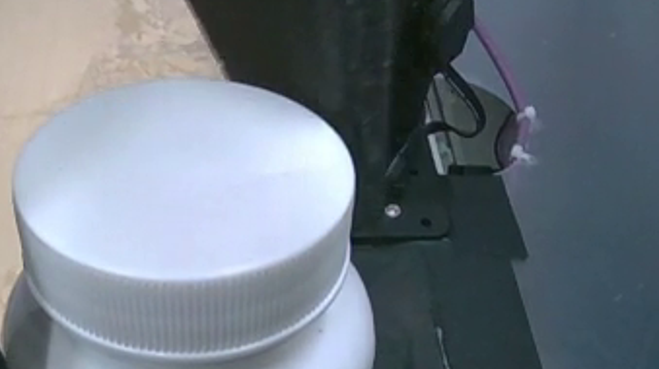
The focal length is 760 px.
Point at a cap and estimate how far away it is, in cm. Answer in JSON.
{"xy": [183, 206], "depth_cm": 8.0}
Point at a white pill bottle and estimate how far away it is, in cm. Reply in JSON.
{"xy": [189, 333], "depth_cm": 7.8}
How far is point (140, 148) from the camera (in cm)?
8.7
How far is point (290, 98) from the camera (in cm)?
10.3
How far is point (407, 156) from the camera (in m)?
0.47
